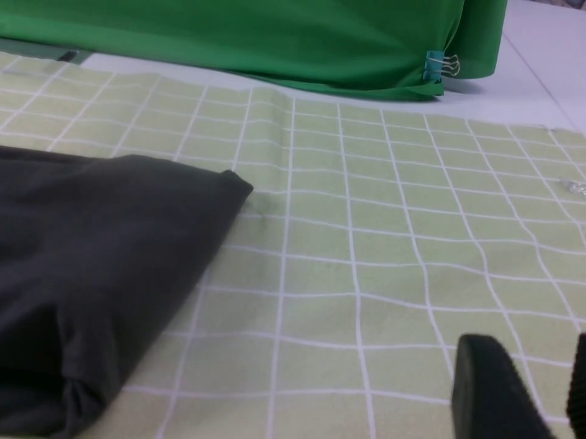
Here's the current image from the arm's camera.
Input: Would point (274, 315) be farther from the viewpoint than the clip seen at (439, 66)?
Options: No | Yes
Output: No
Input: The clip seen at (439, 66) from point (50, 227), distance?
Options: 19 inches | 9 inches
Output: 19 inches
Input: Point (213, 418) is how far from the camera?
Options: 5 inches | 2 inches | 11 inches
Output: 11 inches
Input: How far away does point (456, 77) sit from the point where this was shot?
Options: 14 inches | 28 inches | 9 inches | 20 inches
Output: 28 inches
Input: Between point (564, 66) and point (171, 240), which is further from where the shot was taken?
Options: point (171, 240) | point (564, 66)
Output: point (564, 66)
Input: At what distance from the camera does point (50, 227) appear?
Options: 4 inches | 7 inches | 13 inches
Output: 13 inches
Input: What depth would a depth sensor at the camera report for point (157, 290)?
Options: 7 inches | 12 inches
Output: 12 inches
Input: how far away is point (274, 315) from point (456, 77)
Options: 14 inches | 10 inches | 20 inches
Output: 20 inches
